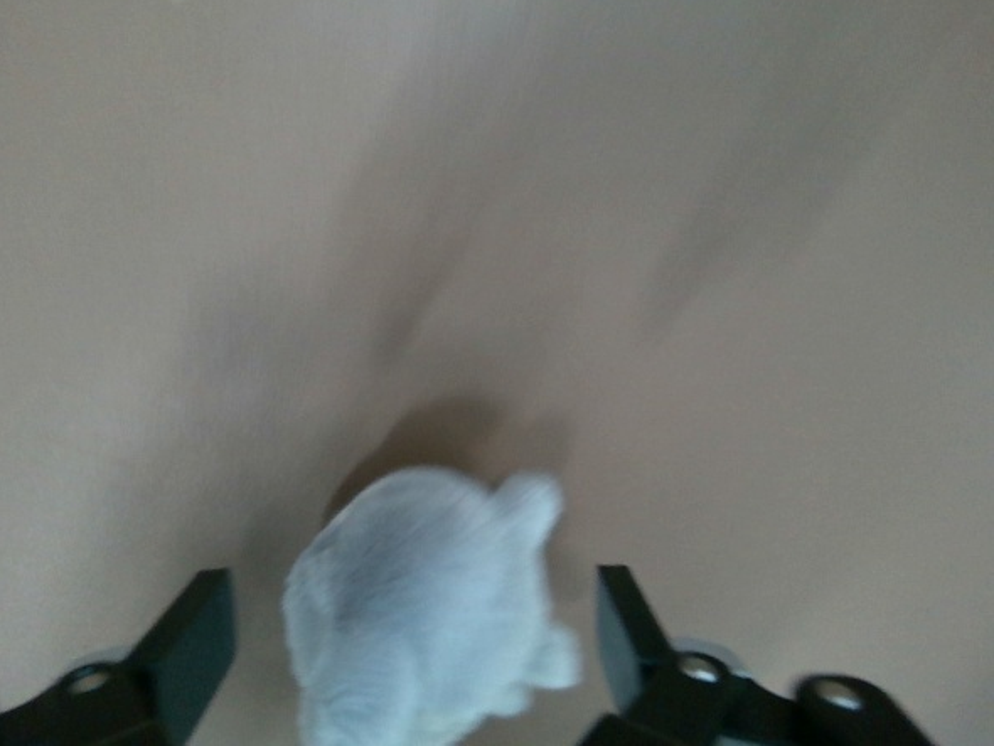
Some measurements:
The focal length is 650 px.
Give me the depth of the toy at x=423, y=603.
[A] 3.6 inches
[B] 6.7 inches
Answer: [B] 6.7 inches
